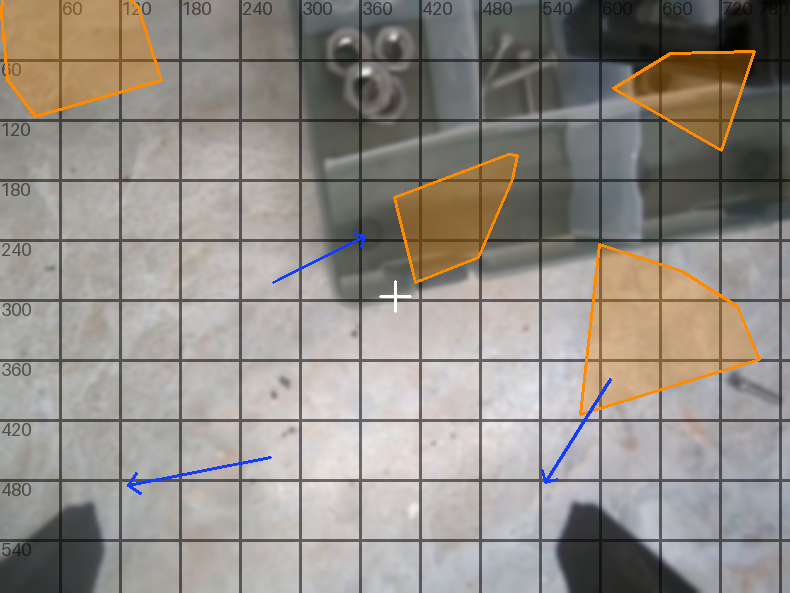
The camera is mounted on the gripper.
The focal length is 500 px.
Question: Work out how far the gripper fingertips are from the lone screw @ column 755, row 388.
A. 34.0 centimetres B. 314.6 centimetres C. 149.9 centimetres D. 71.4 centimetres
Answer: A

